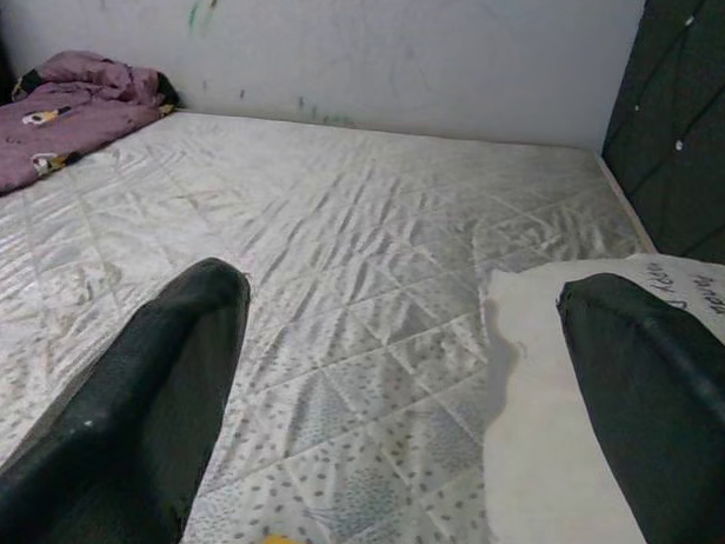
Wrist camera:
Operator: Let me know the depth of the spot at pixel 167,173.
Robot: The camera is 109.2cm from the spot at pixel 167,173.
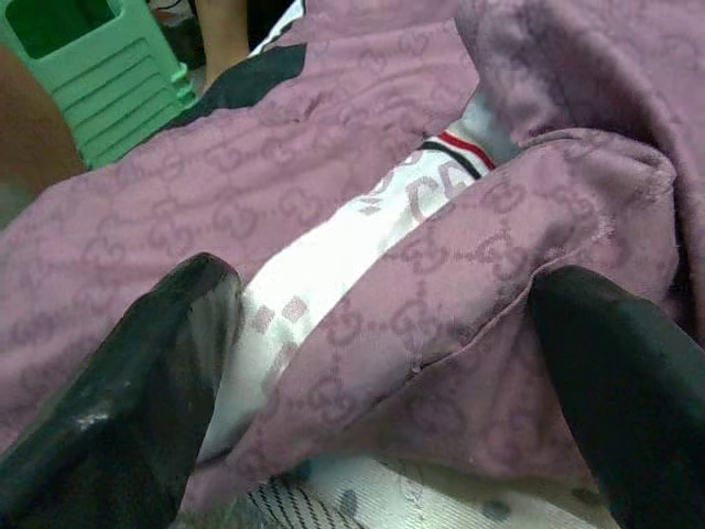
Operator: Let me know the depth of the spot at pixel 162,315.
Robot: The camera is 7.0cm from the spot at pixel 162,315.
